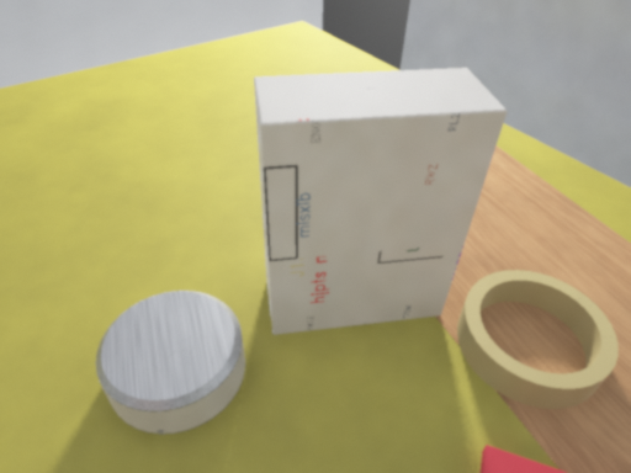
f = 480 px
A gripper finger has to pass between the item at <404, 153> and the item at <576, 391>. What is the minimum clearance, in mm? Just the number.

12

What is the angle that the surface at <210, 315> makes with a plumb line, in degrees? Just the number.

90

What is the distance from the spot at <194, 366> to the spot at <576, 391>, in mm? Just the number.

224

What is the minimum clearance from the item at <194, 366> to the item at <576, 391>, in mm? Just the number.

146

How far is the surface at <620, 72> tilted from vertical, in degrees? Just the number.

0

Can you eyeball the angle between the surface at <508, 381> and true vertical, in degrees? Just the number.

0

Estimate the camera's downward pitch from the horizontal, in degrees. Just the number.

42

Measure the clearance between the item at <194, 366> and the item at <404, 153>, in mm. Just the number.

23

